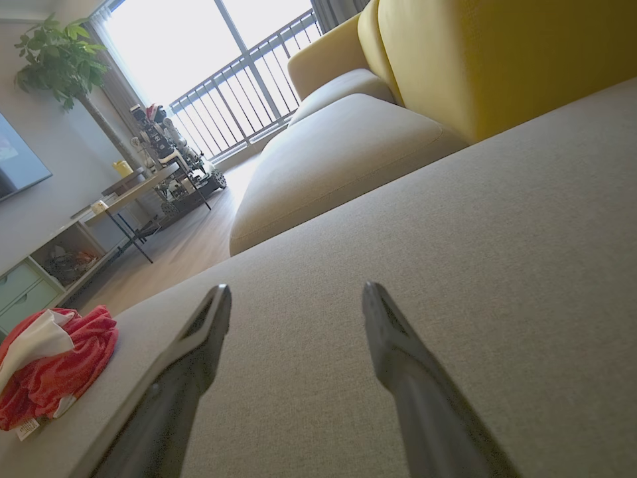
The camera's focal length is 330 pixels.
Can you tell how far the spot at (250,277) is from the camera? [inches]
16.7in.
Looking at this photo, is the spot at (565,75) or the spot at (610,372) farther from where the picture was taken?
The spot at (565,75).
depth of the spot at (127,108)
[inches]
130.2in.
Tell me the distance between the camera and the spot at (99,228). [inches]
94.9in.
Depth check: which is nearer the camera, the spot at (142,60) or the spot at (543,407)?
The spot at (543,407).
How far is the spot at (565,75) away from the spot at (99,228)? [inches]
110.7in.
